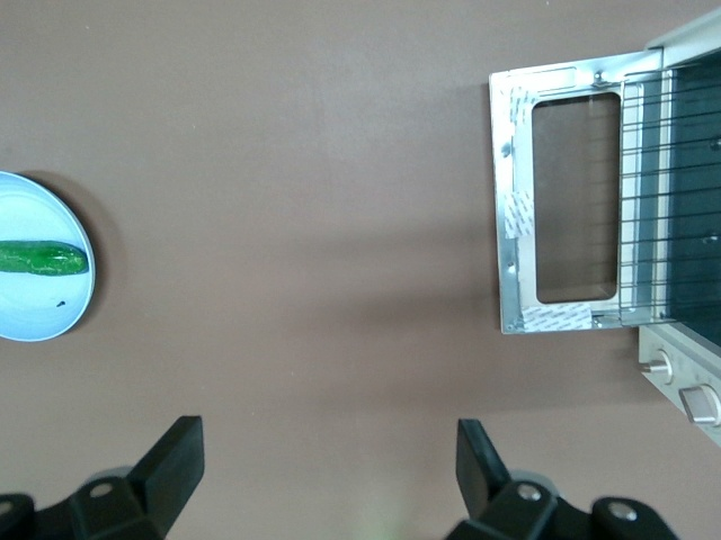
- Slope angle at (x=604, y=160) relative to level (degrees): 1 deg
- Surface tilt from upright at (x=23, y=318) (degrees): 68 deg
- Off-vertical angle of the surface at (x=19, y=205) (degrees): 86 deg
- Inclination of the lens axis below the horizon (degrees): 75 deg
